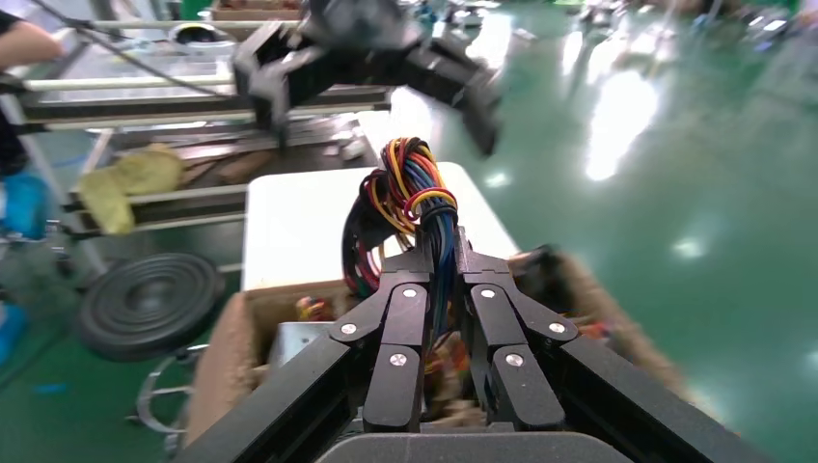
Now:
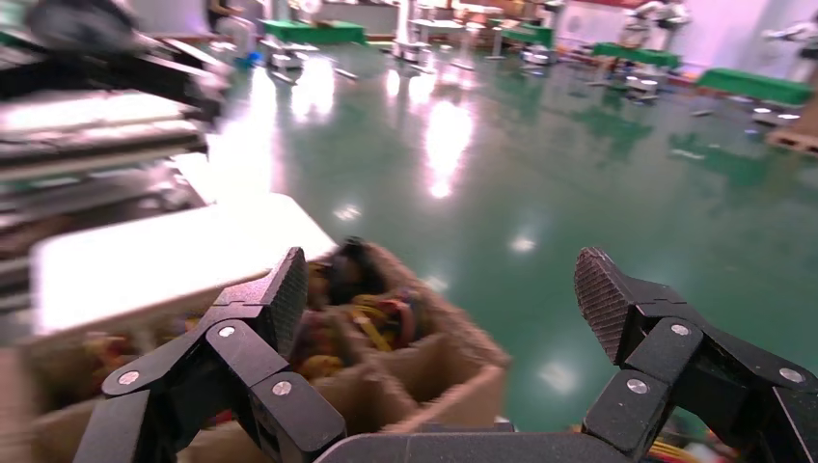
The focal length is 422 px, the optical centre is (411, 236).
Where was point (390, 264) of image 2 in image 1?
[586, 286]
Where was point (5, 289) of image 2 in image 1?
[218, 208]
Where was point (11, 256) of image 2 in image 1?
[228, 181]
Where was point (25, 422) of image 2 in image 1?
[247, 367]
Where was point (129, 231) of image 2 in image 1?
[316, 180]
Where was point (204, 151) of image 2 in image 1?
[388, 110]
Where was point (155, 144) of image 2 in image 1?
[349, 99]
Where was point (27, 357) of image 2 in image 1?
[250, 304]
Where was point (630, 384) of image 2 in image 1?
on the gripper
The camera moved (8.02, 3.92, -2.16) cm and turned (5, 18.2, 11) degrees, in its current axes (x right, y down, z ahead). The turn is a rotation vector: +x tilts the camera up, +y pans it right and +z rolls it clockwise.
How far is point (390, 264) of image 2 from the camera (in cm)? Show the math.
In image 1: (586, 286)
Lens distortion: small
With the camera's turn undone = (586, 286) rotated by (-5, -18.2, -11) degrees = (454, 299)
Shift in x = 454 - 390 = 64 px
Pixels from centre = 454 - 411 = 43 px
Depth = (focal length * move right - pixels from centre * move ahead) / shift = (422 * 8.02 - 43 * (-2.16)) / 64 = (3384.44 - (-92.88)) / 64 = 3477.32 / 64 = 54.3 cm
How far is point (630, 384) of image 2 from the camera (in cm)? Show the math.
In image 1: it moves with the camera, so can't triangulate
Estimated depth ≈ 8.1 cm
